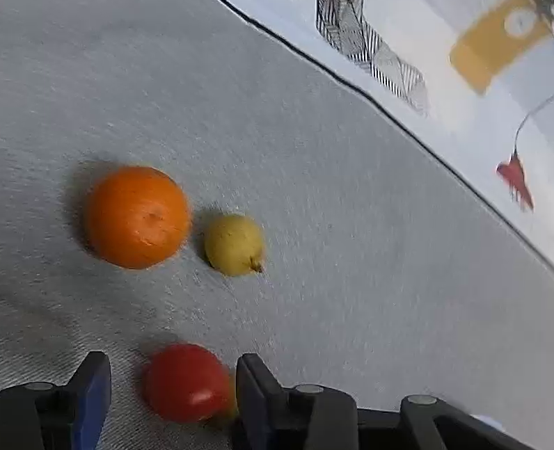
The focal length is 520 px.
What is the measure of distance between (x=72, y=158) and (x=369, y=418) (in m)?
0.155

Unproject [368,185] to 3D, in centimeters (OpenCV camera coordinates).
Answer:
(5.8, -2.5, 32.5)

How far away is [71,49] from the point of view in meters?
0.205

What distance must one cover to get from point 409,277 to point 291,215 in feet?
0.344

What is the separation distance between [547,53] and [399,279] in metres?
0.309

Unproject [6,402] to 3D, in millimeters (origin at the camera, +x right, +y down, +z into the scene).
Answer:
(-51, 34, 85)

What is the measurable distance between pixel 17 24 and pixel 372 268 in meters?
0.233

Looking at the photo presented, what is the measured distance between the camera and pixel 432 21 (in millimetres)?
430

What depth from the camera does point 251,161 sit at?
0.866 feet

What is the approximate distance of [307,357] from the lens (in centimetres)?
25.7

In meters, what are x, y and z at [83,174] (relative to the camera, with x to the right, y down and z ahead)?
(-0.077, -0.021, 0.198)

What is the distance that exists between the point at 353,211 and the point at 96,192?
6.69 inches

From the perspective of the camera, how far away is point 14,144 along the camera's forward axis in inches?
7.06

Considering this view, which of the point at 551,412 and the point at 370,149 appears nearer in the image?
the point at 370,149

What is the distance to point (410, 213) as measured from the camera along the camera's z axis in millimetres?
349

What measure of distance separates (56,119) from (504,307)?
376 millimetres

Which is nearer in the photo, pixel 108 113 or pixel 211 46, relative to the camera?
pixel 108 113

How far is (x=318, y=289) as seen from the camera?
0.273m

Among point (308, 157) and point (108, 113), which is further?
point (308, 157)

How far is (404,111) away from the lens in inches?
14.98

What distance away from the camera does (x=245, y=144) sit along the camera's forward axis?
0.264 m

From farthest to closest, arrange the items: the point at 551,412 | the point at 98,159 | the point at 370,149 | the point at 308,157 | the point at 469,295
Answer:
the point at 551,412, the point at 469,295, the point at 370,149, the point at 308,157, the point at 98,159

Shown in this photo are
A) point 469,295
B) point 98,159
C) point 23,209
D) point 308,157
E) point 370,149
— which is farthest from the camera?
point 469,295
